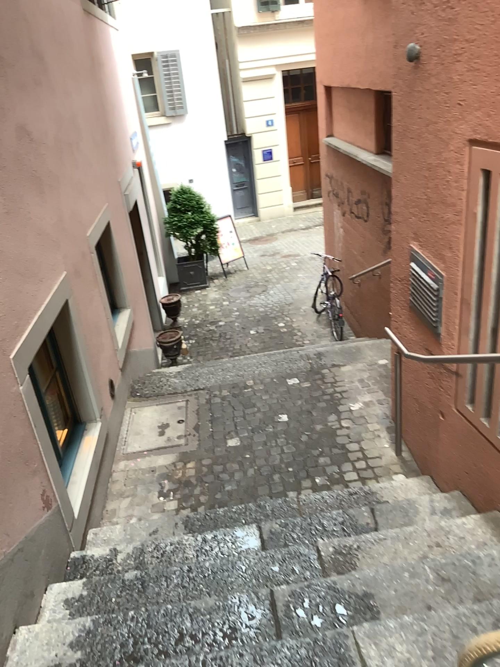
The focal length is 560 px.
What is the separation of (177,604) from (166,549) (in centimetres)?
55

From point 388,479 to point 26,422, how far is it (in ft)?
6.96

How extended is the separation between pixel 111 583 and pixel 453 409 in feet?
6.13

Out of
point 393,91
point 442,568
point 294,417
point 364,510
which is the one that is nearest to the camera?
point 442,568

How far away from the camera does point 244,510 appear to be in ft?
10.6

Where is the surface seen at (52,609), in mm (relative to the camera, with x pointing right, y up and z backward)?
(-808, -1163, -2287)

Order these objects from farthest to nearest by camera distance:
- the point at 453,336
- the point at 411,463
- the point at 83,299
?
the point at 83,299, the point at 411,463, the point at 453,336

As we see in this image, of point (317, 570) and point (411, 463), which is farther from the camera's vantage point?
point (411, 463)

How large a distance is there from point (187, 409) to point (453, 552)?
2.83 m

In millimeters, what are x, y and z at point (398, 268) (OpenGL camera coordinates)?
(890, 344, -3312)

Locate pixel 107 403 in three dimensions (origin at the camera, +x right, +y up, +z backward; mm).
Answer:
(-1112, -607, -4359)

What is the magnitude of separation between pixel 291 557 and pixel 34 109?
9.68ft

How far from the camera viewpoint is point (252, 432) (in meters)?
4.29

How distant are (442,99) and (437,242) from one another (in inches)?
26.1

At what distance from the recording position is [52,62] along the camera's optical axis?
4082mm

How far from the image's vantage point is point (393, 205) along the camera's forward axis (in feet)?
11.3

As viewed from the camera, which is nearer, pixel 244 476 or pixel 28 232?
pixel 28 232

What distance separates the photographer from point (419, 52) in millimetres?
2689

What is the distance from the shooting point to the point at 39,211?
10.5 ft

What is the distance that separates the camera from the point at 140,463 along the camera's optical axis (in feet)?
13.2

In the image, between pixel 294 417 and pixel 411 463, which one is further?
pixel 294 417

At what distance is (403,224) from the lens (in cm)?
322

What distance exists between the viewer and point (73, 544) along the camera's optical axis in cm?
300
